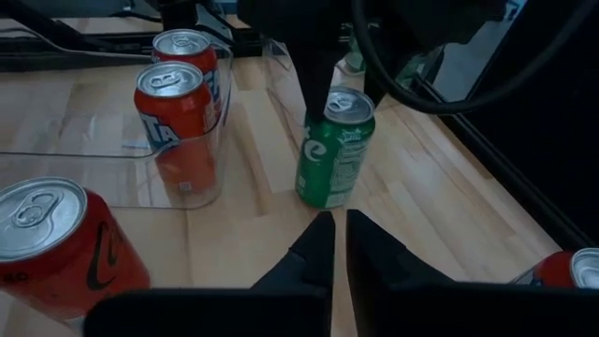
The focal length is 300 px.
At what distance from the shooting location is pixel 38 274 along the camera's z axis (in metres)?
0.161

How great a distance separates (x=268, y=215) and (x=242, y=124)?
0.505ft

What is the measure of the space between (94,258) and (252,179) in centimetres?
19.4

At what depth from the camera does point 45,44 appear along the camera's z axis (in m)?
0.471

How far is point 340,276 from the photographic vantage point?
0.095 meters

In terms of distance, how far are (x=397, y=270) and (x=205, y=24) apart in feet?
1.825

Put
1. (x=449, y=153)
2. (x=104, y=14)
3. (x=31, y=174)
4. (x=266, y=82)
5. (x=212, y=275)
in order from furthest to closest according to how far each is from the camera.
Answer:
(x=104, y=14)
(x=266, y=82)
(x=449, y=153)
(x=31, y=174)
(x=212, y=275)

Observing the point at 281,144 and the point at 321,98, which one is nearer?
the point at 321,98

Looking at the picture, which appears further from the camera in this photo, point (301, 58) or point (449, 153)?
point (449, 153)

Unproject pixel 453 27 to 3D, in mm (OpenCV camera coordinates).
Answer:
(89, -85, 178)

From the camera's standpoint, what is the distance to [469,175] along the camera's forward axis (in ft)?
1.328

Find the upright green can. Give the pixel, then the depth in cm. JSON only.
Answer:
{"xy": [334, 148], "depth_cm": 26.9}

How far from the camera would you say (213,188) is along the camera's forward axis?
0.344 m

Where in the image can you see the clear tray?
(84, 160)

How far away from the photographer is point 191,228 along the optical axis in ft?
1.014

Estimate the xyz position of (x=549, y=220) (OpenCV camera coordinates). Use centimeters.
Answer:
(28.7, 5.7, 35.1)

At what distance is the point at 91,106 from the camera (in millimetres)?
420

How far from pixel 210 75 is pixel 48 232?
20.7cm

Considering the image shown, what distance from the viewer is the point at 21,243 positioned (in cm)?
15.7
